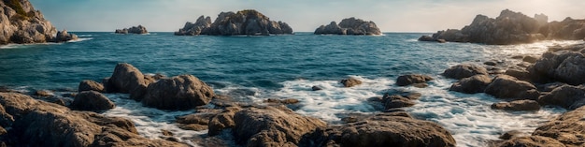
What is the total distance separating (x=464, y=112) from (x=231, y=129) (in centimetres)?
1290

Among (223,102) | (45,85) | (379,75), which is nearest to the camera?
(223,102)

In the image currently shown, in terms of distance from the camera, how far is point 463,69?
107 feet

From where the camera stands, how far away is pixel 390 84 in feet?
102

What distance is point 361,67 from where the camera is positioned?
43.0m

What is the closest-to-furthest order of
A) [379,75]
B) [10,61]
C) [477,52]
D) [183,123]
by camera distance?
[183,123] < [379,75] < [10,61] < [477,52]

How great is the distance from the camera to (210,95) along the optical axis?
2444 cm

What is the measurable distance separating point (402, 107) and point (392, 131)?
874 centimetres

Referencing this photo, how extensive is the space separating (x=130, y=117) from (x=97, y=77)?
19.5 metres

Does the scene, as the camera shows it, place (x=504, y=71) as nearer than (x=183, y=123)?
No

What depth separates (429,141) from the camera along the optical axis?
13.6m

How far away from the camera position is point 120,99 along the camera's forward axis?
79.7ft

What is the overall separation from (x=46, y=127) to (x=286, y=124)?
8.94 m

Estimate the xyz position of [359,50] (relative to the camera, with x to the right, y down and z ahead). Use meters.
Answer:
(13.74, -4.81, 76.38)

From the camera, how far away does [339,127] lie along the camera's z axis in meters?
15.0

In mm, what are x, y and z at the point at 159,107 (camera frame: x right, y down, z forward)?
(-7868, 1988, 21938)

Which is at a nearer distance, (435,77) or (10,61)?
(435,77)

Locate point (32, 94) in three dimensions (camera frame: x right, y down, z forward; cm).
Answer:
(-1827, 144, 2606)

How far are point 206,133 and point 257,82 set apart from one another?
1569 cm

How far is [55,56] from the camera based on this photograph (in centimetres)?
5659

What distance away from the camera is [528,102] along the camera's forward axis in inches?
829

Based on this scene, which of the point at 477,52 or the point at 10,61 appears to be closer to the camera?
the point at 10,61

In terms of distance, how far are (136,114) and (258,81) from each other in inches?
531
